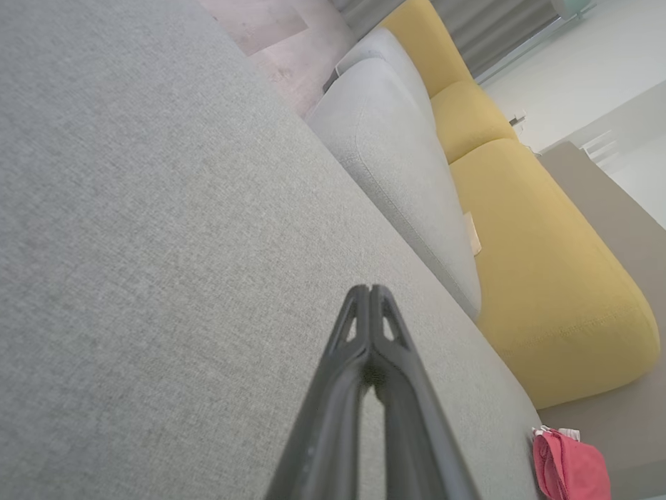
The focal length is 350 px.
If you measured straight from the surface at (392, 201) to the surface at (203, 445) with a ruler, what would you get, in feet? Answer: 1.9 ft.
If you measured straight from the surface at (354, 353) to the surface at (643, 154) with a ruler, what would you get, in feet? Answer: 7.4 ft.
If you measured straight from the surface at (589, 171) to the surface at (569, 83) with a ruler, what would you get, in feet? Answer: 3.4 ft.
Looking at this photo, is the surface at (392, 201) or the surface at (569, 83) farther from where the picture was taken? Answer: The surface at (569, 83).
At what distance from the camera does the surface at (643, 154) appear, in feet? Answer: 5.3 ft.
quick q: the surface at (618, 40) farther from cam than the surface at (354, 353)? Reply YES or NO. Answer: YES.
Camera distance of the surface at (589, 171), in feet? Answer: 4.7 ft.
